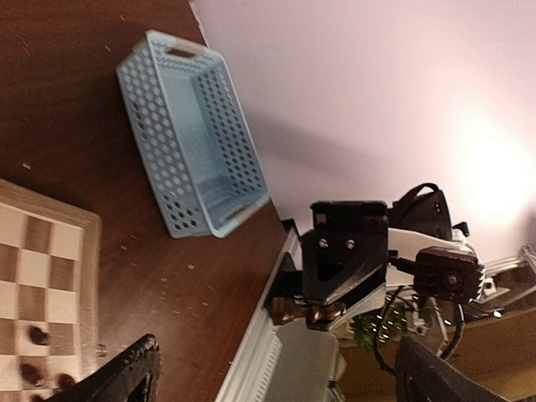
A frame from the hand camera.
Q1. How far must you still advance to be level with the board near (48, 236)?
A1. 10.8 centimetres more.

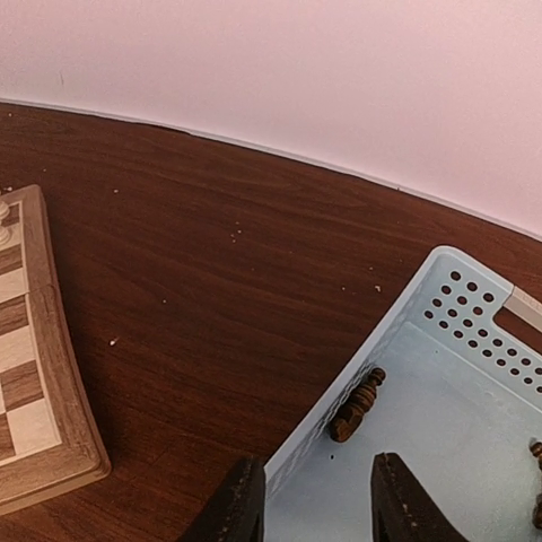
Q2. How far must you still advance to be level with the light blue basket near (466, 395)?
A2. 15.0 centimetres more.

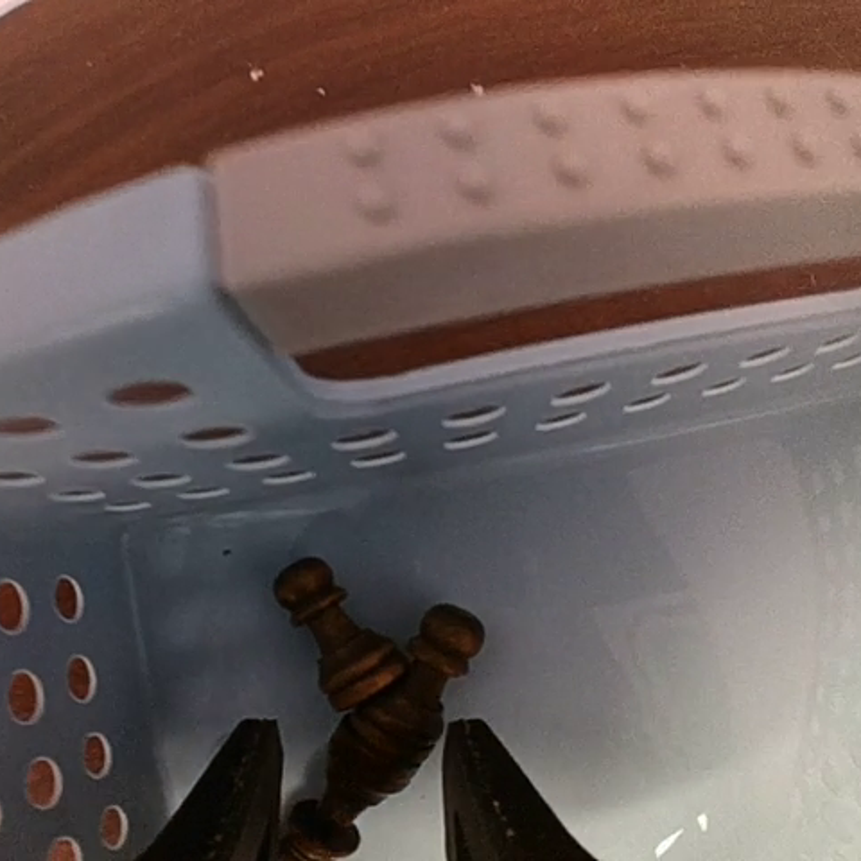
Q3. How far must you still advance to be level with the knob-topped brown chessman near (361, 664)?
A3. 1.3 centimetres more.

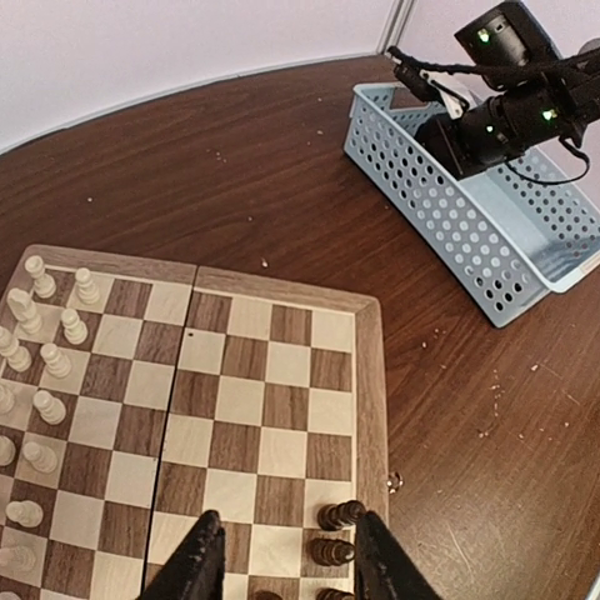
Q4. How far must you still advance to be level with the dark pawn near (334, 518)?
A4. 8.2 centimetres more.

